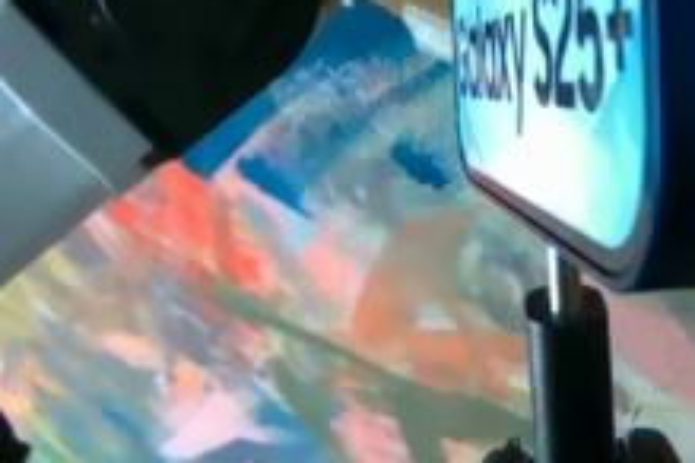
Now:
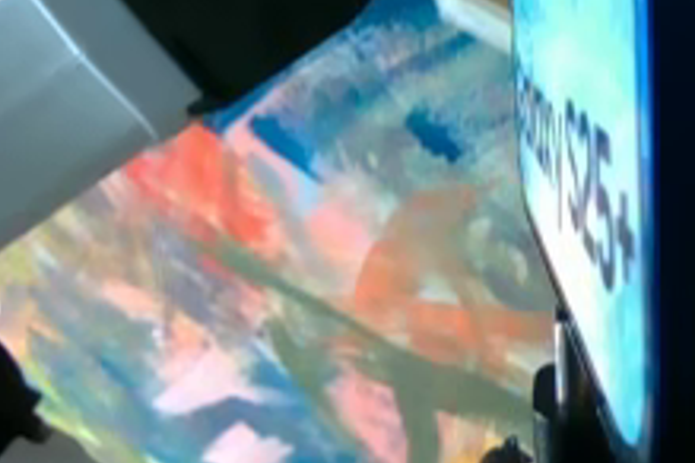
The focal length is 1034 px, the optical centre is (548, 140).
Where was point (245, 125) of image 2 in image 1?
[233, 167]
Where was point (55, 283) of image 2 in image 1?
[56, 337]
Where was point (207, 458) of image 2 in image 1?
out of view
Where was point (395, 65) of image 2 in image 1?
[375, 97]
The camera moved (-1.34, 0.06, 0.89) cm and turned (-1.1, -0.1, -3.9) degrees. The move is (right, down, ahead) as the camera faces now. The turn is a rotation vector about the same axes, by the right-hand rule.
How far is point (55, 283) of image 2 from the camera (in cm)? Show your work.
Same point in image 1: (56, 337)
Lens distortion: small
Without the rotation = (56, 337) rotated by (1.1, 0.1, 3.9) degrees = (48, 283)
Parallax in x = 48 - 55 = -7 px, too small to triangulate
Depth ≈ 118.3 cm
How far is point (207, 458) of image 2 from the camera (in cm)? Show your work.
Same point in image 1: out of view, so can't triangulate
Depth ≈ 131.7 cm
